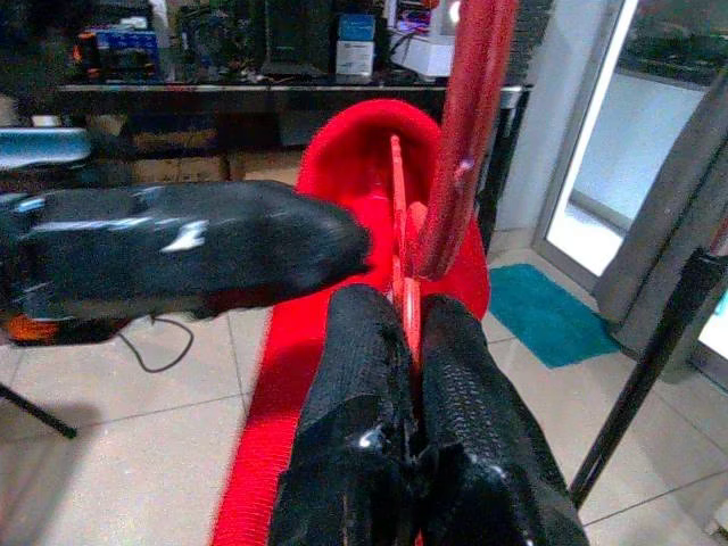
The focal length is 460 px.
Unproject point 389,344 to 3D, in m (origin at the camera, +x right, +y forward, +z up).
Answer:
(0.004, 0.072, -0.012)

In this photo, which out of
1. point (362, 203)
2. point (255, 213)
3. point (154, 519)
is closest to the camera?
point (255, 213)

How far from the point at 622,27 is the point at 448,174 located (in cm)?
158.2

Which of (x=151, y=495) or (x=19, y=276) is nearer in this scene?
(x=19, y=276)

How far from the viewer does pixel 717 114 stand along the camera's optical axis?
36.82 inches

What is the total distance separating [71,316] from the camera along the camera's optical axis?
10.1 cm

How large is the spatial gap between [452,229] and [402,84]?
1180 millimetres

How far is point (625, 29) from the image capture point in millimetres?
1304

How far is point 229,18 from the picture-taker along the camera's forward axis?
1060 millimetres

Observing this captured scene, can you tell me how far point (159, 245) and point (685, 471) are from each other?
1211mm

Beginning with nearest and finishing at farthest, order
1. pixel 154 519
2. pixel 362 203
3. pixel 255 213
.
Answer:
1. pixel 255 213
2. pixel 362 203
3. pixel 154 519

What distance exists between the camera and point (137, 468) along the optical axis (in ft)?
3.028

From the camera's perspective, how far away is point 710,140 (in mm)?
953

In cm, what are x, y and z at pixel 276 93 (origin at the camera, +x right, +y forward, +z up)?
(-20.9, 108.5, 41.2)

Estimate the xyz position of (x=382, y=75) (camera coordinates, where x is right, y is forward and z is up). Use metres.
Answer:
(0.047, 1.208, 0.507)

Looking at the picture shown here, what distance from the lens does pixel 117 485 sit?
899 mm

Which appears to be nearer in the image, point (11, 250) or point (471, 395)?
point (471, 395)

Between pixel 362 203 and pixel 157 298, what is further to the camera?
pixel 362 203

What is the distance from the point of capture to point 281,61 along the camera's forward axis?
1.075 metres

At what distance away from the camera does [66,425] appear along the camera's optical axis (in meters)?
0.982

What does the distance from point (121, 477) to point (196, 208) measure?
1031mm

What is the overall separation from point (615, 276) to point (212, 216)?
1.289 metres

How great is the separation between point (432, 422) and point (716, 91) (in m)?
1.202
